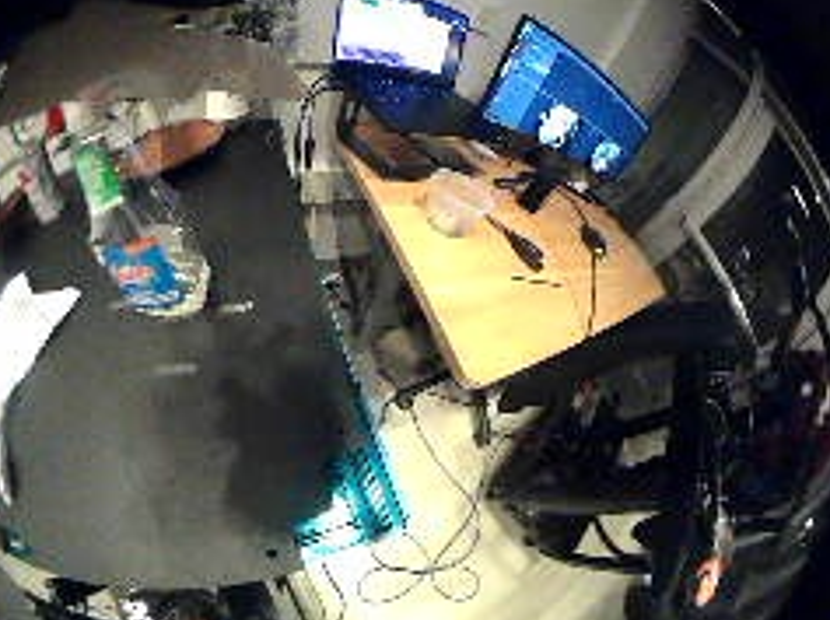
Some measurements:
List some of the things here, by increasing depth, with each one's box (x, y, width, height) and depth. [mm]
1. teal plastic crate: [294, 441, 112, 119]; 232 mm
2. wooden desk: [340, 147, 325, 242]; 374 mm

